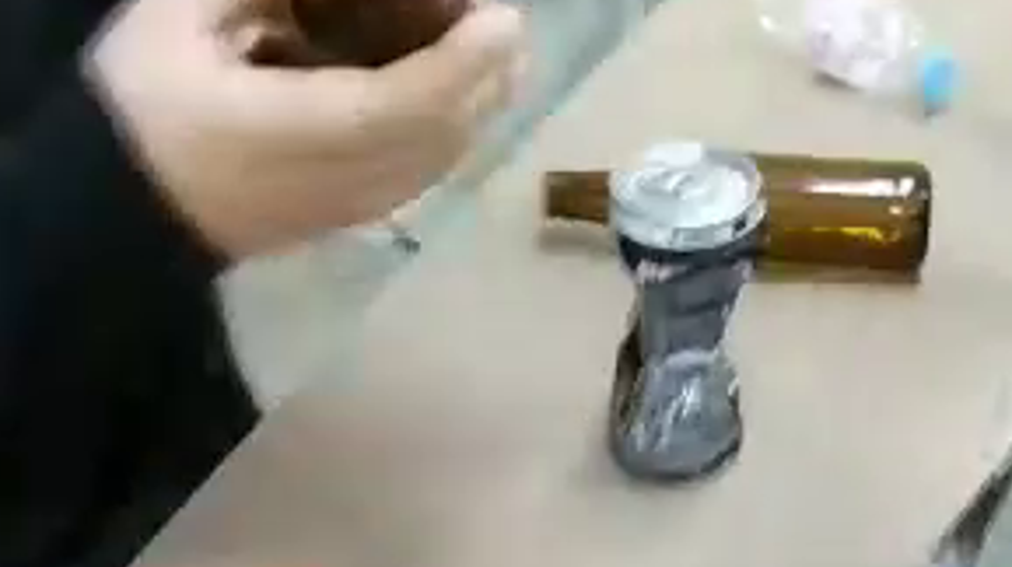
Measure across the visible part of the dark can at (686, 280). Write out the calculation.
Physical size: about 13.1 cm
Edge pixels: (686, 145), (686, 477)
Size in pixels = 477 - 145 = 332 px
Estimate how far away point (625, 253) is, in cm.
44.2
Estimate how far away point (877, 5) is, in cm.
76.4
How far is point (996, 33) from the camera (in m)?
0.85
